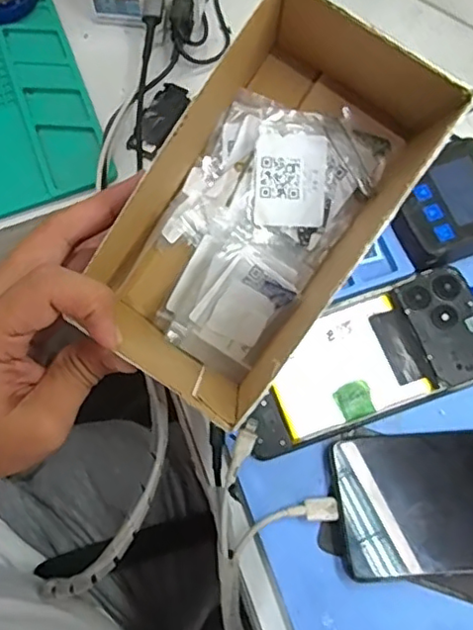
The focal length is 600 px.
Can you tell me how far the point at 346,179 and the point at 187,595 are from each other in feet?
1.268

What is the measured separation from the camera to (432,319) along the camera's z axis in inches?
15.21

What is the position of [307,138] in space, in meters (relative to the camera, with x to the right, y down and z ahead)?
(0.038, -0.097, 0.332)

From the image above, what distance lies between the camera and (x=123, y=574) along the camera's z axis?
48.2 centimetres

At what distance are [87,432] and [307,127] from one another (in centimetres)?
36.2

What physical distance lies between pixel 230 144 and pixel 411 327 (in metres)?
0.160

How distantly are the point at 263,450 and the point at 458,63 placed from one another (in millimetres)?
337

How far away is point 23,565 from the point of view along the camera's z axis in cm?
46.0

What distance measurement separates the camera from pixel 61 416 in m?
0.279

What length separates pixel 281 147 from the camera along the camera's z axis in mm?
328

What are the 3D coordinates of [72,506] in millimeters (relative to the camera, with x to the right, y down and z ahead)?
(-139, 162, 507)

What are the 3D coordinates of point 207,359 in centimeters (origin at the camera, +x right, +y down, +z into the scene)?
(-1.8, 2.5, 34.6)

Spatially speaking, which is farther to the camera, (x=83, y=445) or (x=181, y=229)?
(x=83, y=445)

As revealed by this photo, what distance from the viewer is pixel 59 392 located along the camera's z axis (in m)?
0.281

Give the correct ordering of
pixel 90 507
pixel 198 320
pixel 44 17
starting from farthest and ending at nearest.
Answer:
pixel 90 507
pixel 44 17
pixel 198 320

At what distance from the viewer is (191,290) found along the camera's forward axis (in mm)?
341

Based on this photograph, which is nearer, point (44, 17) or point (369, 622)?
point (369, 622)

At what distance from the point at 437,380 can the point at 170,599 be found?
12.07 inches

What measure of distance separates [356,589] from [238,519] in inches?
2.90

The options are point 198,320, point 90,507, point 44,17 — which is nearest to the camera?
point 198,320

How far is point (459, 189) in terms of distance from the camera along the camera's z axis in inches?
15.45

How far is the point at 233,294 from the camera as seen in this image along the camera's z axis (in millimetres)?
334
